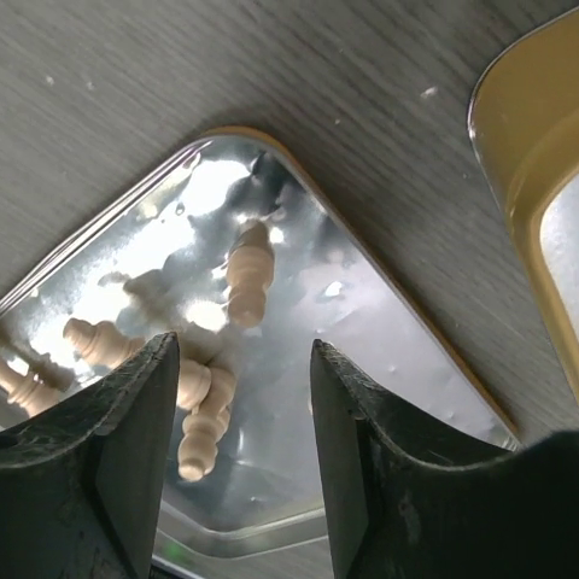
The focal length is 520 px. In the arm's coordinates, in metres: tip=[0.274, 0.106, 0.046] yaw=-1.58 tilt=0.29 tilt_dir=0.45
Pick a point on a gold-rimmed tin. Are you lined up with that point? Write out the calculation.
Gold-rimmed tin: pixel (521, 181)
Going straight down, the gripper lands at: (245, 326)
Error right in the picture ≈ 0.054 m
Error up in the picture ≈ 0.063 m
Picture right, in the arm's axes = (cos(yaw), sin(yaw)) = (cos(-1.58), sin(-1.58)) = (-0.009, -1.000)
Picture up, in the arm's axes = (-sin(yaw), cos(yaw)) = (1.000, -0.009)
Move = error right × picture right + error up × picture up = 0.054 × (-0.009, -1.000) + 0.063 × (1.000, -0.009) = (0.063, -0.055) m
Target = tip + move = (0.274, 0.106) + (0.063, -0.055) = (0.337, 0.051) m
Distance to move = √(0.063² + (-0.055)²) = 0.084 m
Lined up (within 0.02 m)? 0.084 ≥ 0.02, so no
